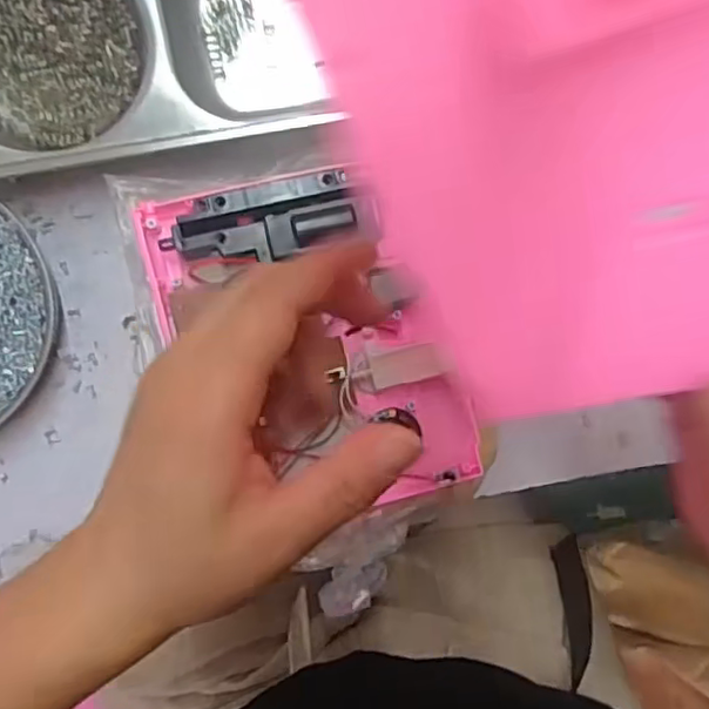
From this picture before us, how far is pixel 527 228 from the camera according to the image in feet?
0.564

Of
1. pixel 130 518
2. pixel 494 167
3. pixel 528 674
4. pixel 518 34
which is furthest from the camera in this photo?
pixel 528 674

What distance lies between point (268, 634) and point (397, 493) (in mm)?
160

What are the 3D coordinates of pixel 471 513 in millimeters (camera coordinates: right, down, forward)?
(81, 109, 470)

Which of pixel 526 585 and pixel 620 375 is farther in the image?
pixel 526 585

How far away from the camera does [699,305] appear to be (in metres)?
0.174

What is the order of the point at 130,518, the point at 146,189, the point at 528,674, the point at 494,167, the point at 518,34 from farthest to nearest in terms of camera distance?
the point at 528,674
the point at 146,189
the point at 130,518
the point at 494,167
the point at 518,34

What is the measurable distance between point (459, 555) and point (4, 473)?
0.275 m

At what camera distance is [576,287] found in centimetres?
17.9

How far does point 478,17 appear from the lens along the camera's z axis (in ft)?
0.432

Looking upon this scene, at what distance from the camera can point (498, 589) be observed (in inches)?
18.03

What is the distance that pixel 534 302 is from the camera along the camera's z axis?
0.186m

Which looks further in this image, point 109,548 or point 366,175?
point 109,548

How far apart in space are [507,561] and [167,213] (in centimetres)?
31.1

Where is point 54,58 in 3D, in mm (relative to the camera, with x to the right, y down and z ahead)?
(-141, -140, 347)

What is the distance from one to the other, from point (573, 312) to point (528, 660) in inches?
12.95

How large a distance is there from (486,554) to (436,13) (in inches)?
15.51

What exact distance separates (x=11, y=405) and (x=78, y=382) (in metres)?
0.034

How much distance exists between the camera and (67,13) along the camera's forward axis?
1.127 ft

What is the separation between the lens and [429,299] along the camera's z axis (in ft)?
0.637

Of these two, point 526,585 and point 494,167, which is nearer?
point 494,167

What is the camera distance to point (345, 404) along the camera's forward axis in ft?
1.093

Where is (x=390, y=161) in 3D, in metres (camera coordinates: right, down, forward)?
(0.009, -0.045, 0.166)
